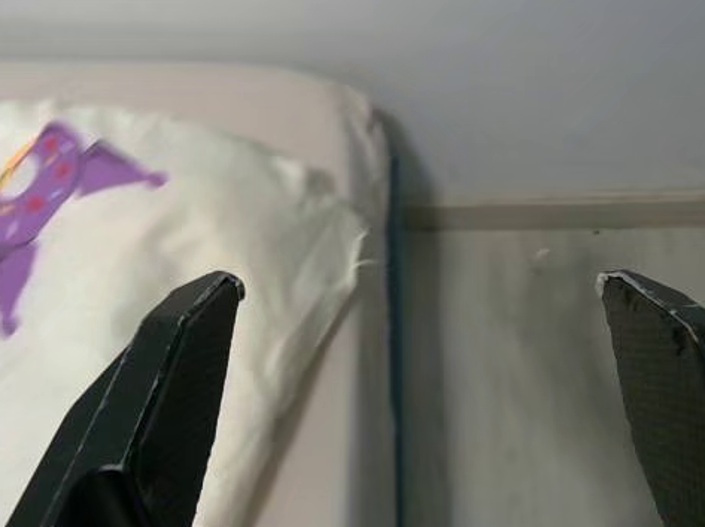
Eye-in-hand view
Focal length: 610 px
The spot at (288, 335) vs the skirting board at (582, 213): is the first one nearer the camera?
Yes
Which is nearer to the camera, would you say: the spot at (565, 107) or the spot at (69, 110)?
The spot at (69, 110)
Estimate the distance that separates the spot at (702, 462) and the skirting board at (582, 213).
Approximately 774 millimetres
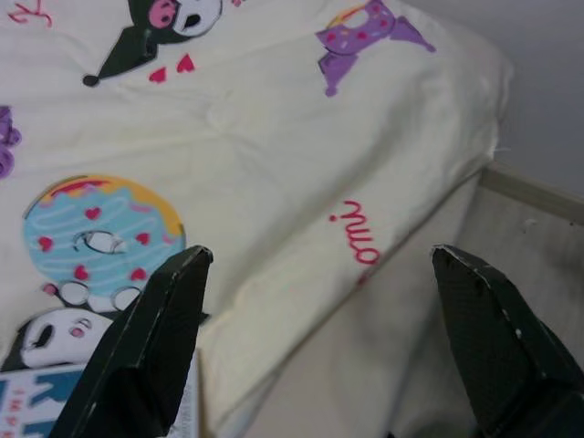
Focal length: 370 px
Which is nearer to the camera, would you say: the booklet at (46, 407) or the spot at (440, 213)?
The booklet at (46, 407)
Estimate the distance that separates the spot at (74, 67) and the booklet at (46, 407).
Approximately 350 millimetres
